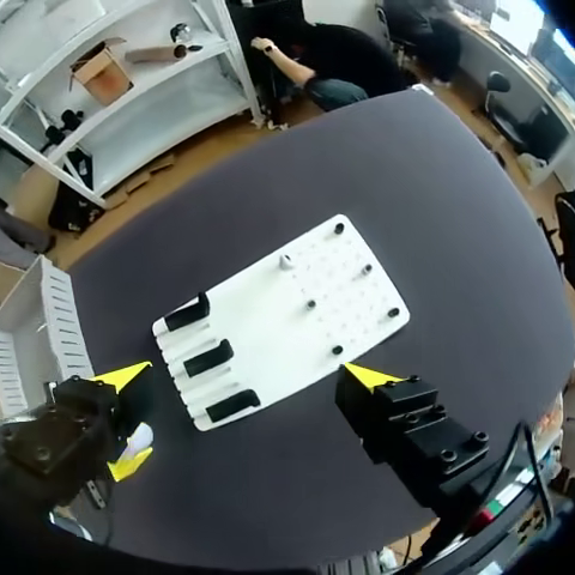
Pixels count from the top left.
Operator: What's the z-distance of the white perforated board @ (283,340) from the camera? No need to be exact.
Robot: The camera is 0.29 m from the white perforated board @ (283,340).
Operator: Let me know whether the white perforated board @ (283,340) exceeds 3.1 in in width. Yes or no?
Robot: yes
